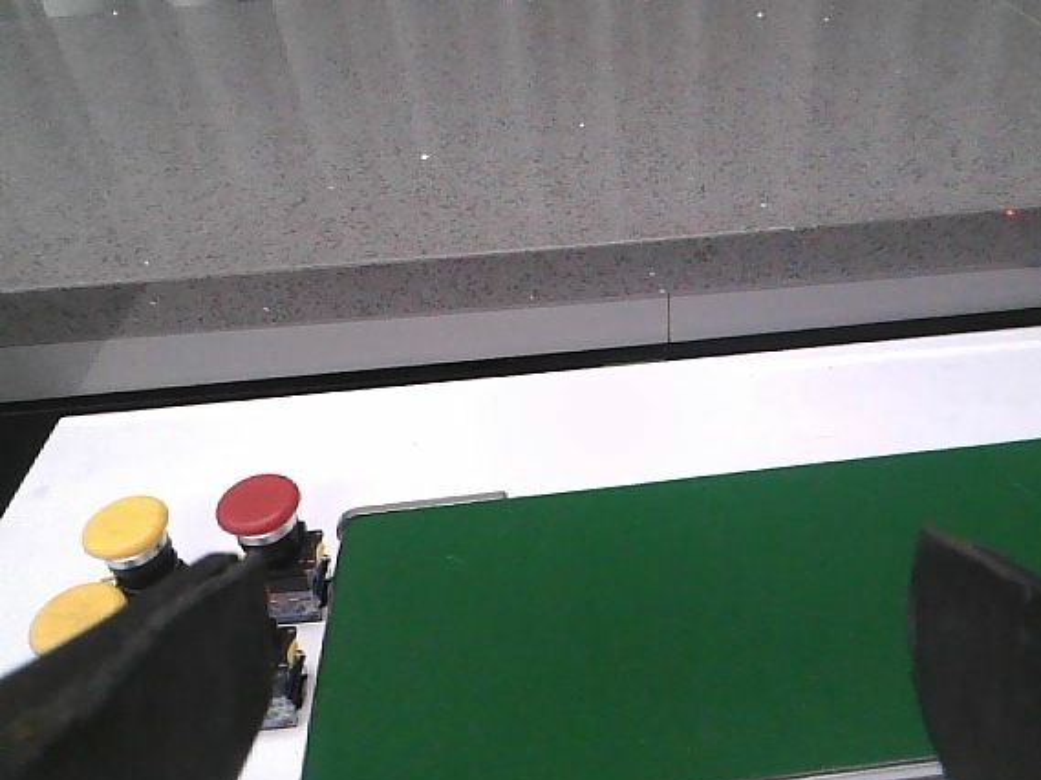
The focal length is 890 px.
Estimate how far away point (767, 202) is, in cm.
58.2
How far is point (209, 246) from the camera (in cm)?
57.8
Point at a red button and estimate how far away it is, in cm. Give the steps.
Location: (258, 504)
Edges: (218, 505), (297, 505)
Apparent size = 297 - 218 = 79 px
True size ≈ 3.7 cm
Distance from the camera = focal length · true size / apparent size = 890 · 3.7 / 79 = 41.7 cm
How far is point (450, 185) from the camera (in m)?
0.629
